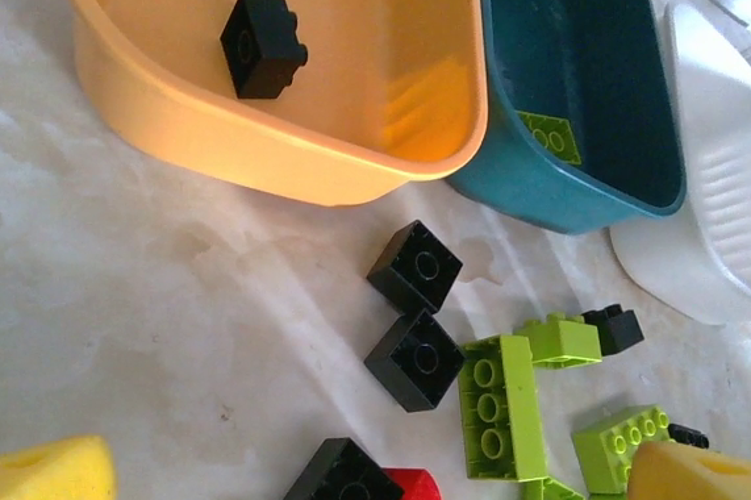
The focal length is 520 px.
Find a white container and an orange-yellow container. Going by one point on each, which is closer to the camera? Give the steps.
White container: at (720, 259), depth ≈ 30.4 cm
Orange-yellow container: at (383, 111), depth ≈ 27.1 cm
Depths: 27.1 < 30.4
Closer: orange-yellow container
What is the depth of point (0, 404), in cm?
15.7
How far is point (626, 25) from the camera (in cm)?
36.3
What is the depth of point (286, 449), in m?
0.200
